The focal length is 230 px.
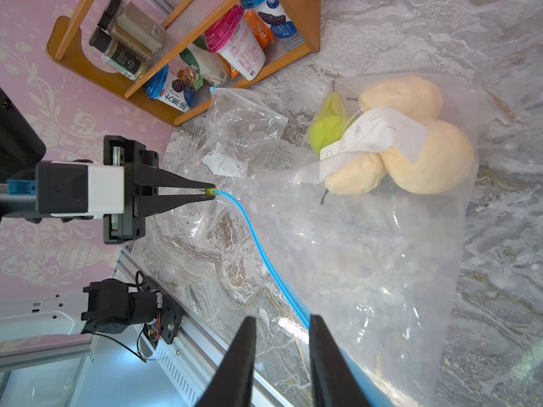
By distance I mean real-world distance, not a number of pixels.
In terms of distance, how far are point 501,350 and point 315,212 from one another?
0.785 ft

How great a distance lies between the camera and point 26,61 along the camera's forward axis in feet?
1.817

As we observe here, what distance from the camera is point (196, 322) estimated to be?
0.472 m

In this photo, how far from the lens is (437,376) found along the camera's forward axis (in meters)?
0.229

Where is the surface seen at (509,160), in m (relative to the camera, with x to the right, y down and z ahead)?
(0.253, -0.043, 0.231)

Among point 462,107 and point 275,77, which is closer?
point 462,107

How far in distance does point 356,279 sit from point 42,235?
2.587ft

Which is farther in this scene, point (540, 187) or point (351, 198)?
point (351, 198)

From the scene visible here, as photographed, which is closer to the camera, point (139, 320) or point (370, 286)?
point (370, 286)

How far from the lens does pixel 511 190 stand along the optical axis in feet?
0.738

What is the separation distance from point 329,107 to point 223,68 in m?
0.353

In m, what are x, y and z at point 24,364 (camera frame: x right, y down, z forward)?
(-0.652, 0.397, 0.639)

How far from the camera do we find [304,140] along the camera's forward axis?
40.8 cm

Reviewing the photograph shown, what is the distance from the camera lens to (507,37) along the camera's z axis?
0.838 ft

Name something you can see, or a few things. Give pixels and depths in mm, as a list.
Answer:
- zip-top bag (376, 263): 289 mm

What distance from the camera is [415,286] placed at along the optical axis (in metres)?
0.258

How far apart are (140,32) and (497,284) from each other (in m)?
0.709

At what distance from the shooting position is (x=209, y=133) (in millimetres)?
611
